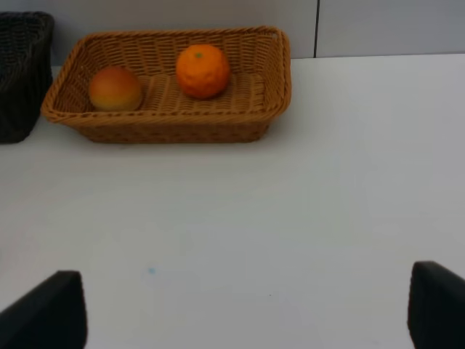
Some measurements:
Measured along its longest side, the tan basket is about 28.8 centimeters.
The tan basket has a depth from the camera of 51.8 centimeters.
